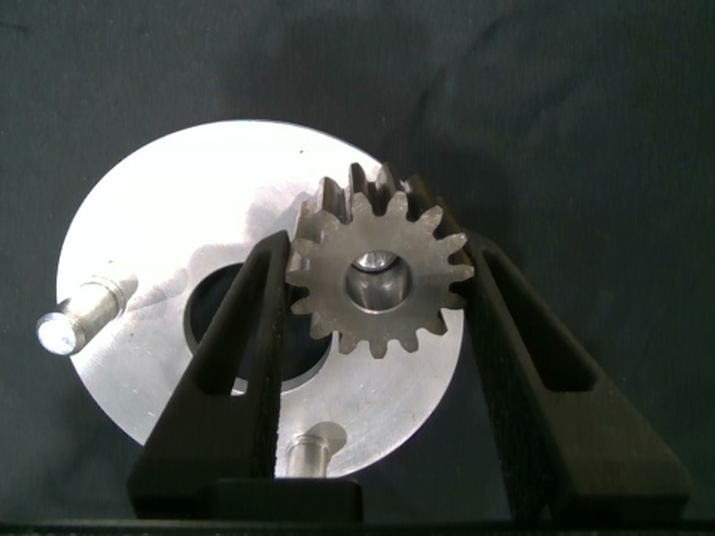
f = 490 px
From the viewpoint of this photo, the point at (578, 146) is 149 millimeters away.
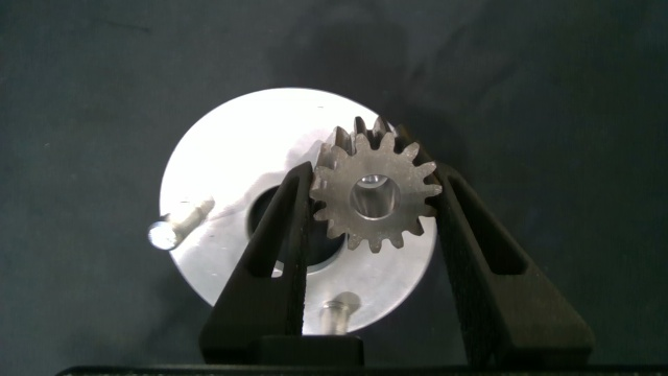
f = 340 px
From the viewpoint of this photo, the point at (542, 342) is 63 millimeters away.
